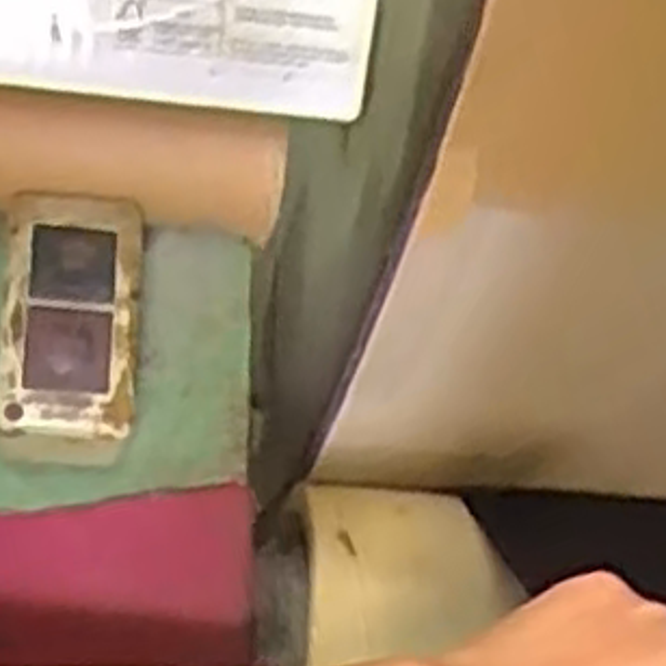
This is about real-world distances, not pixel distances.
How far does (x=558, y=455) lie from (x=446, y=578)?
8.6 cm

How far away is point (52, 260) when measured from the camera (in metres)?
0.417

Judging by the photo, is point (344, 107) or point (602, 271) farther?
point (602, 271)

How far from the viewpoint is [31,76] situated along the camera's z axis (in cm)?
41.0

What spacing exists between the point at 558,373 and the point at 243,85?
0.271 m

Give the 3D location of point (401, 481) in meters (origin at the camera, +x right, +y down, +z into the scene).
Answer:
(0.034, 0.075, 0.702)

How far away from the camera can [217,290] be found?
47.1 cm

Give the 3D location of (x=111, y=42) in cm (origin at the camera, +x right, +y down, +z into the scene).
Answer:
(-6.6, -8.7, 41.9)

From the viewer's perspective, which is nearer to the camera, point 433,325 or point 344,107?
point 344,107

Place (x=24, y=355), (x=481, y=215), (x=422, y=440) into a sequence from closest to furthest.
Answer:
(x=24, y=355), (x=481, y=215), (x=422, y=440)

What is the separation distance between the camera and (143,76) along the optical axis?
0.414 m

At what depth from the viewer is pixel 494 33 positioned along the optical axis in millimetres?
488

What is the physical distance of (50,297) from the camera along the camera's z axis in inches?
16.24

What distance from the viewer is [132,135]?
16.91 inches

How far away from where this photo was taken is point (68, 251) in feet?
1.378

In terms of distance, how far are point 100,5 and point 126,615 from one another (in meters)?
0.180

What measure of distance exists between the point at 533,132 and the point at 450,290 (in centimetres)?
7.7

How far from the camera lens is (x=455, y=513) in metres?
0.666

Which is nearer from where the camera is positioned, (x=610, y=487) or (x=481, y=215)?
(x=481, y=215)

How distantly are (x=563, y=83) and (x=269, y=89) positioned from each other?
0.484 feet

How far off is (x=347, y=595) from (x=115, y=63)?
0.321m

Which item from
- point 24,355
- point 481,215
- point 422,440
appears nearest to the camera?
point 24,355

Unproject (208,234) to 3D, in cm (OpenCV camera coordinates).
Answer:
(-4.2, -3.3, 47.3)
